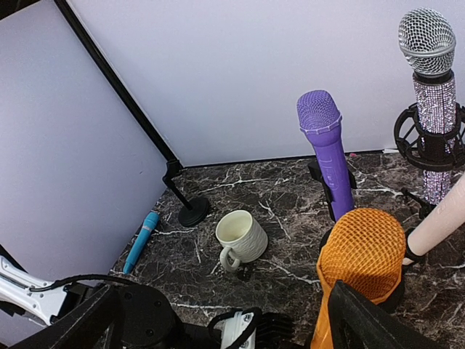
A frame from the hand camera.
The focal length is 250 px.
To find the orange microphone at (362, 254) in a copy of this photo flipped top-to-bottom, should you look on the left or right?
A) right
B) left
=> A) right
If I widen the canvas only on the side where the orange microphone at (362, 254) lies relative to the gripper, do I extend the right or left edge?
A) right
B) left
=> A) right
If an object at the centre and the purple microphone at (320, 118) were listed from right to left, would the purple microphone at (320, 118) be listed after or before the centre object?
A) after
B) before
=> B) before
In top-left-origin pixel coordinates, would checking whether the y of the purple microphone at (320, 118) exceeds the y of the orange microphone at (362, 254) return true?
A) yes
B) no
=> B) no
